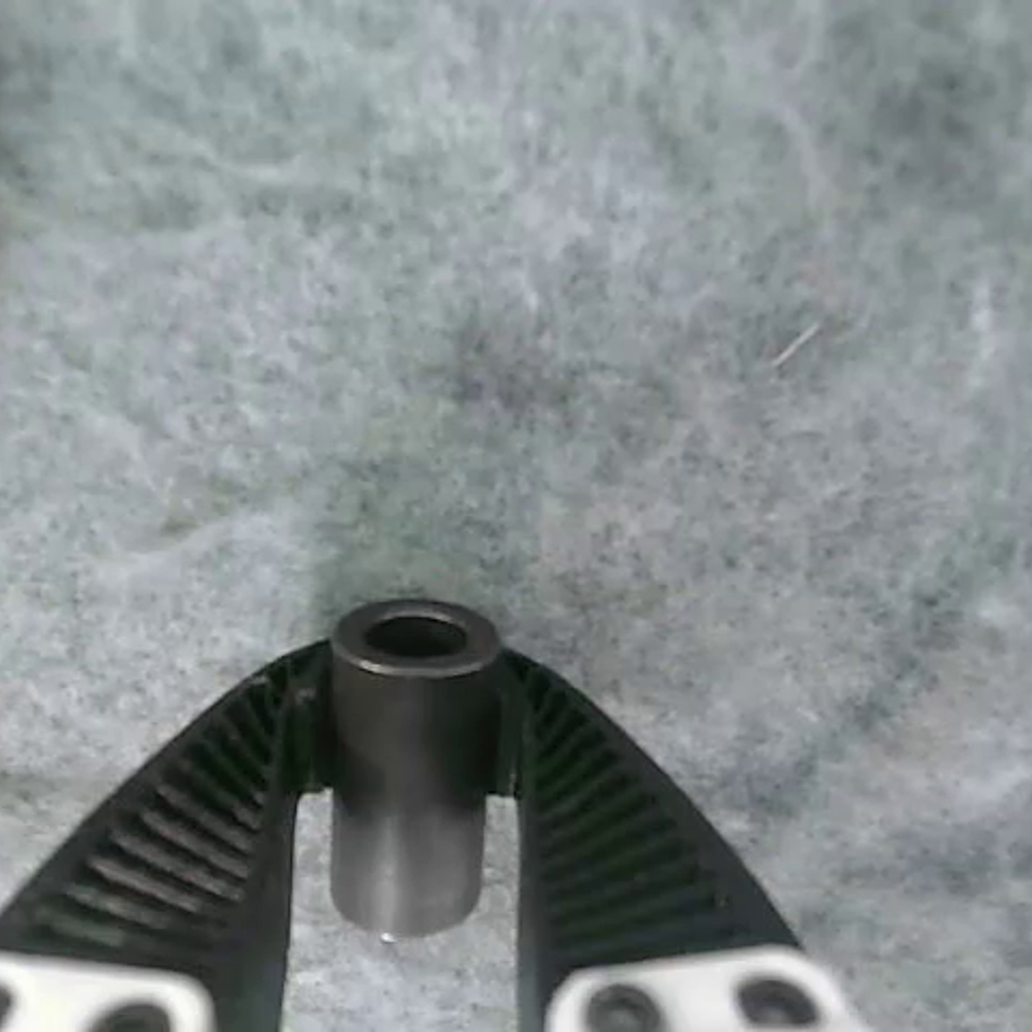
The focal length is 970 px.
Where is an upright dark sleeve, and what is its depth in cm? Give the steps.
Location: (413, 785)
Endpoints: (419, 600), (419, 936)
Apparent size = 936 - 600 = 336 px
Actual size ~ 3.9 cm
Depth = focal length * actual size / apparent size = 970 * 3.9 / 336 = 11.3 cm
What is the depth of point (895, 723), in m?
0.123
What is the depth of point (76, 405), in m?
0.113
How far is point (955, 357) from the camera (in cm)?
10.7
